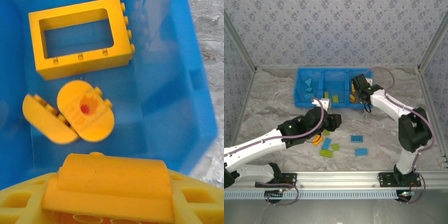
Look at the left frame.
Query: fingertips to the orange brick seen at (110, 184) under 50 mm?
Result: yep
